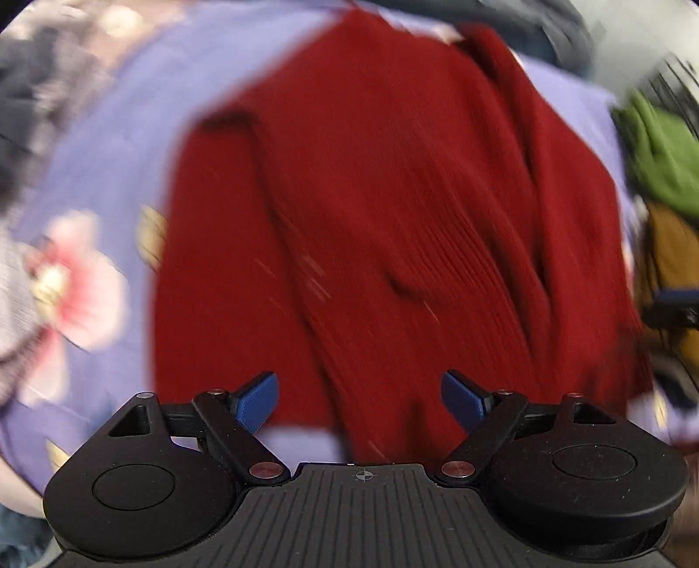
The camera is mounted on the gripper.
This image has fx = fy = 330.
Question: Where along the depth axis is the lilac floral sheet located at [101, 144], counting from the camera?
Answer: The lilac floral sheet located at [101, 144] appears at a camera distance of 227 mm.

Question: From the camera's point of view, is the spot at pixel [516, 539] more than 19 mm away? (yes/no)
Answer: Yes

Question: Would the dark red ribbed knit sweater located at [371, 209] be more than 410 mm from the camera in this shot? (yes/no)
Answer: No

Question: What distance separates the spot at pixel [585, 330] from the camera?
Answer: From the viewpoint of this photo, the spot at pixel [585, 330] is 240 mm away.

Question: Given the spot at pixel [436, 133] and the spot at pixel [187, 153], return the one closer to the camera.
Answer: The spot at pixel [436, 133] and the spot at pixel [187, 153] differ in depth, and the closer of them is the spot at pixel [187, 153].

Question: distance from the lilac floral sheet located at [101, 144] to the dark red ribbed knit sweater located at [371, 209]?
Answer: Measured in 3D, the distance from the lilac floral sheet located at [101, 144] to the dark red ribbed knit sweater located at [371, 209] is 286 mm.

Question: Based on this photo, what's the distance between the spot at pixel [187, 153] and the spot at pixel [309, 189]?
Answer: The vector from the spot at pixel [187, 153] to the spot at pixel [309, 189] has a length of 113 mm.

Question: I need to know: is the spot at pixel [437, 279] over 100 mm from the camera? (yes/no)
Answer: Yes

